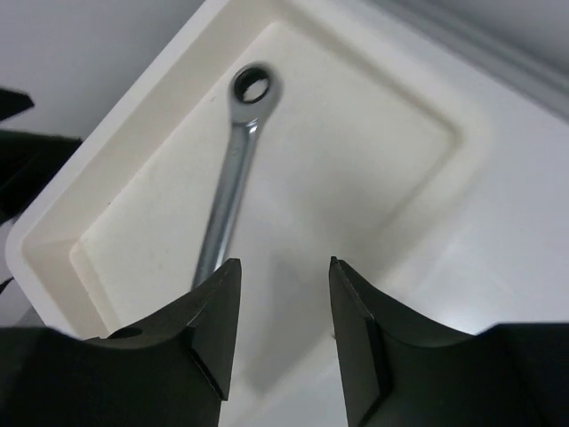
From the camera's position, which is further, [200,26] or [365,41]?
[200,26]

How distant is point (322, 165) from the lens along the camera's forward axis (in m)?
0.215

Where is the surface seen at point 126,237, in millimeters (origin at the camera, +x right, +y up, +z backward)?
(-120, -15, -255)

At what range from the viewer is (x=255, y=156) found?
0.233 m

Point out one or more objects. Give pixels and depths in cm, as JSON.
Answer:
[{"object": "tray", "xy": [116, 156], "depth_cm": 24.3}, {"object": "wrench", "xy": [233, 169], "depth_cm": 23.5}]

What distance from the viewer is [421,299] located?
233 millimetres

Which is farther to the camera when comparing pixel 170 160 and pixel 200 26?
pixel 170 160

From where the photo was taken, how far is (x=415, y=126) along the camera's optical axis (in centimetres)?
20.0

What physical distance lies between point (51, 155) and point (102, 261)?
0.090 metres

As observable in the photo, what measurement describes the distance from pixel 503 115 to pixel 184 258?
9.52 inches

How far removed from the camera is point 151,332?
7.4cm

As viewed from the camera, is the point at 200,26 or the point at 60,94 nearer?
the point at 200,26

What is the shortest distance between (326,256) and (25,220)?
211 mm

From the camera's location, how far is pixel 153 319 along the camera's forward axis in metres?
0.085

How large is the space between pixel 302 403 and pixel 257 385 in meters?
0.049

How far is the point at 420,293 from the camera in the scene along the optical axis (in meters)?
0.234

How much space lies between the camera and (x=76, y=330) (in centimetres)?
22.4

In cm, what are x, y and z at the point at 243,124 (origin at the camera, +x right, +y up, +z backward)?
(-3.3, 6.4, -24.0)
